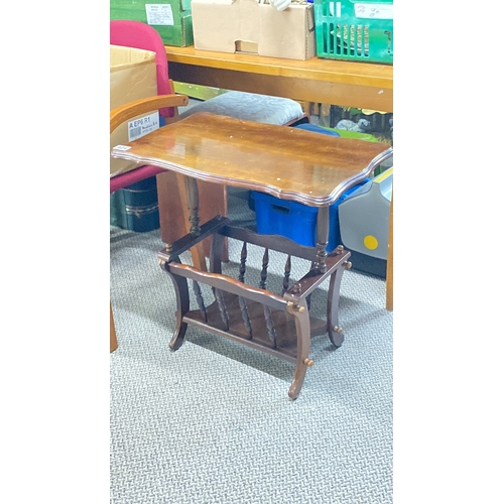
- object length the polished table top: 0.6 metres
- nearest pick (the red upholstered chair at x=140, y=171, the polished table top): the polished table top
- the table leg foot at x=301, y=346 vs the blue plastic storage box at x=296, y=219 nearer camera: the table leg foot
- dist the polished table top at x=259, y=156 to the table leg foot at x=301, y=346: 0.4 metres
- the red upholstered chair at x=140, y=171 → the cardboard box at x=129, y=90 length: 0.2 metres
